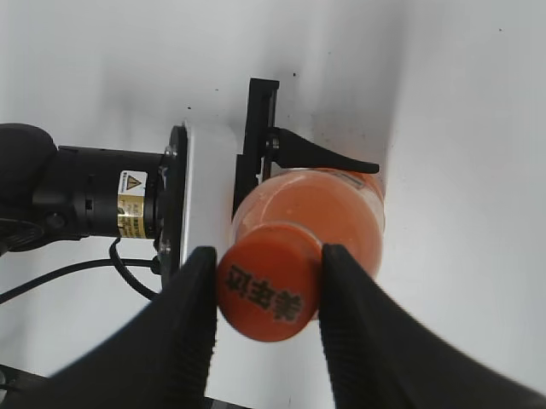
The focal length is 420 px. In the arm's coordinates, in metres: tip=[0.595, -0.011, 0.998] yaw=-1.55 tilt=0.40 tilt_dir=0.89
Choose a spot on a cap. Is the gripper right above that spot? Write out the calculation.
Cap: pixel (269, 292)
Going straight down, the gripper lands at: (271, 277)
Gap right in the image ≈ 0.004 m
Gap up in the image ≈ 0.002 m
Image right, in the arm's axes = (cos(yaw), sin(yaw)) = (cos(-1.55), sin(-1.55)) = (0.021, -1.000)
Image up, in the arm's axes = (-sin(yaw), cos(yaw)) = (1.000, 0.021)
Move = gap right × image right + gap up × image up = 0.004 × (0.021, -1.000) + 0.002 × (1.000, 0.021) = (0.002, -0.004) m
Goal = tip + move = (0.595, -0.011) + (0.002, -0.004) = (0.597, -0.015) m
Length of the move = √(0.002² + (-0.004)²) = 0.004 m
Lined up (within 0.02 m)? 0.004 < 0.02, so yes
